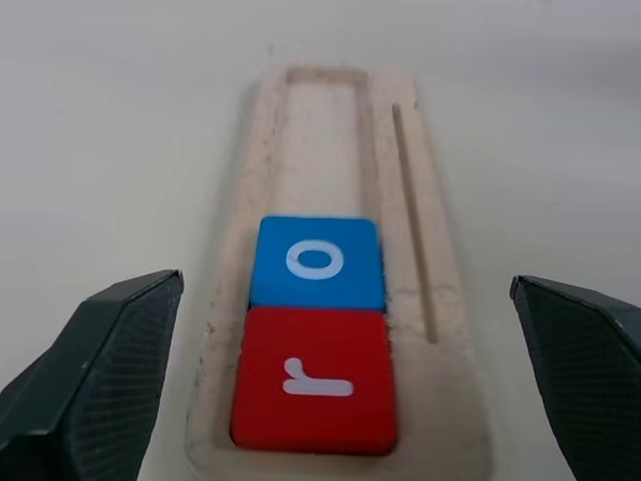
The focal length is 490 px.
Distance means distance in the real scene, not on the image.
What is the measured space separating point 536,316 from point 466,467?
1.25 inches

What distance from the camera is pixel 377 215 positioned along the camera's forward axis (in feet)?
0.481

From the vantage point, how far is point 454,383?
0.337 feet

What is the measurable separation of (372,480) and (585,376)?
0.136 ft

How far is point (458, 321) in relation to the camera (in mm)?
115

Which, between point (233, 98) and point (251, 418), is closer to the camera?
point (251, 418)

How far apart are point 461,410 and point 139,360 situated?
64 mm

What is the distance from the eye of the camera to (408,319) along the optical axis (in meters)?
0.115

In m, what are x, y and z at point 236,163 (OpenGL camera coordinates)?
(-0.032, 0.029, -0.184)

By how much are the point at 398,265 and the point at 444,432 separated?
0.148 ft

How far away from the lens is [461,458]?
0.092 meters

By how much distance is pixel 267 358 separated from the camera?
0.331 feet

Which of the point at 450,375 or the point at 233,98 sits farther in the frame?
the point at 233,98

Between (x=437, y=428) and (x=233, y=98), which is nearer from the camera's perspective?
(x=437, y=428)

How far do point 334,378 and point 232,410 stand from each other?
0.021 m

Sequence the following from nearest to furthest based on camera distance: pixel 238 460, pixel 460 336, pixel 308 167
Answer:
pixel 238 460 < pixel 460 336 < pixel 308 167

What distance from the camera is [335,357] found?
10.2cm

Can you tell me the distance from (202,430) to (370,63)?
0.621 feet

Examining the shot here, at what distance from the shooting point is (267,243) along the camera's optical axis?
0.125 m

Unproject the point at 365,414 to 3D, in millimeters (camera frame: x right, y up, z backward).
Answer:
(9, -34, -94)

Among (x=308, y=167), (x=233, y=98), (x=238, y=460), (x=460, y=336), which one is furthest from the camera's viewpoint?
(x=233, y=98)

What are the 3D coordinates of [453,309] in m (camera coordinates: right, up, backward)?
(0.032, -0.017, -0.117)

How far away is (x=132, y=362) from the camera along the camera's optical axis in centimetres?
7.2
